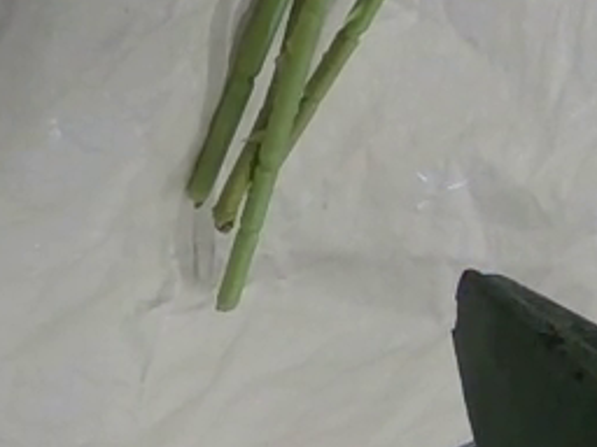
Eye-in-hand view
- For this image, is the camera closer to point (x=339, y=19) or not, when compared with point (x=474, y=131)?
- Yes.
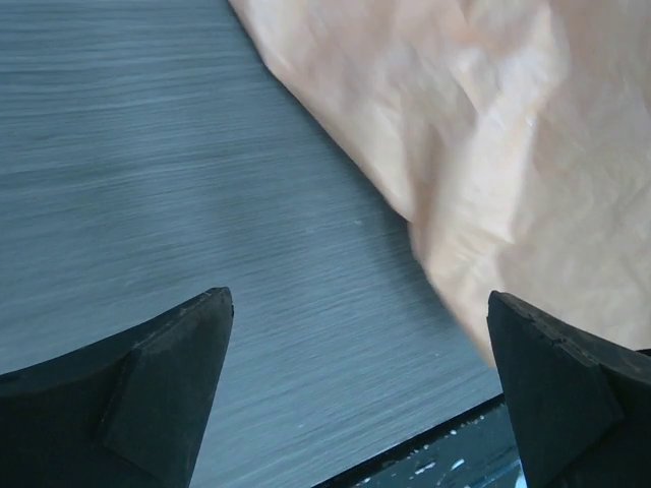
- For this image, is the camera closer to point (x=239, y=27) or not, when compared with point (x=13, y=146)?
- No.
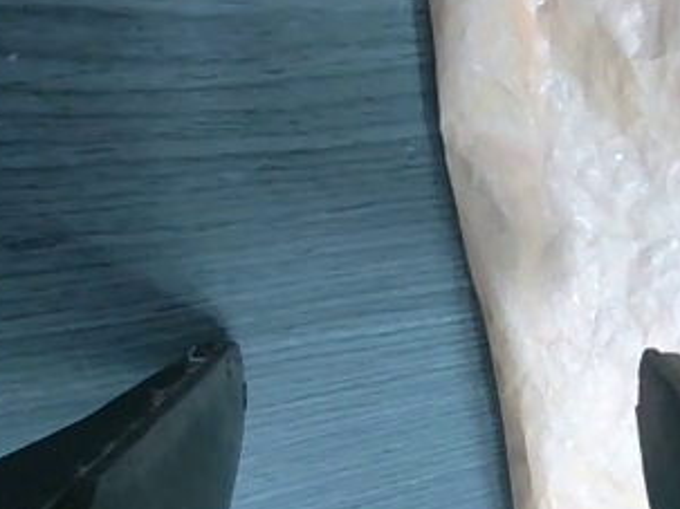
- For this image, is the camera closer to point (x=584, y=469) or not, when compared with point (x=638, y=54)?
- No.
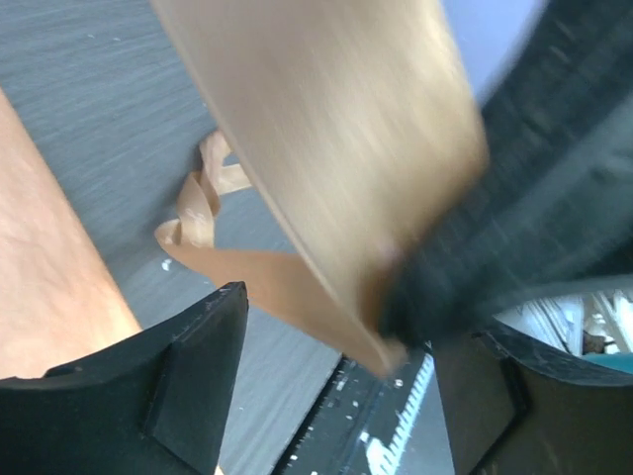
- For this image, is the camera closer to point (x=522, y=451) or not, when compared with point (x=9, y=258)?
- Yes.
